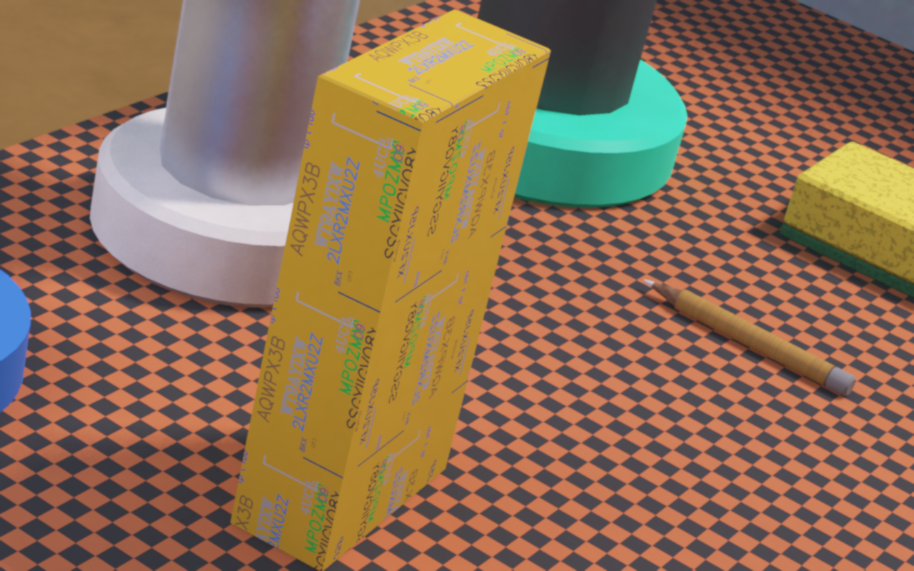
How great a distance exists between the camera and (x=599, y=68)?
3.271 ft

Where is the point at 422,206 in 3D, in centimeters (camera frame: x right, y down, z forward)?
(-1.1, -2.4, 67.1)

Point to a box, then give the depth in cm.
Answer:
(385,280), 67.1 cm

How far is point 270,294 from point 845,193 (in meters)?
0.29

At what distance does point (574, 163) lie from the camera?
38.80 inches

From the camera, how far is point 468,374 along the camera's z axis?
2.535ft

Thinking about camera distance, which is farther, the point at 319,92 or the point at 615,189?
the point at 615,189

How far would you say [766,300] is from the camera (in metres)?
0.96

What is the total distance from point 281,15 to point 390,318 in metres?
0.18

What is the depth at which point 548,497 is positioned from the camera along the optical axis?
0.79 meters

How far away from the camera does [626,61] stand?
100.5 centimetres

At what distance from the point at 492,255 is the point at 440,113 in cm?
10.2

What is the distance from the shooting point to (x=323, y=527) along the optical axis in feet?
2.36

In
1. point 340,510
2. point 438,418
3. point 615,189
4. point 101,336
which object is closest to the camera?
point 340,510

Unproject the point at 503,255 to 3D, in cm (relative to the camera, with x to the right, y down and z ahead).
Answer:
(2.0, -1.3, 94.8)

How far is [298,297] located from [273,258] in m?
0.16

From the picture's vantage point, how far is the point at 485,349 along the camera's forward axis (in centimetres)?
87.5

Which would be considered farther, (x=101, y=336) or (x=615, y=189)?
(x=615, y=189)
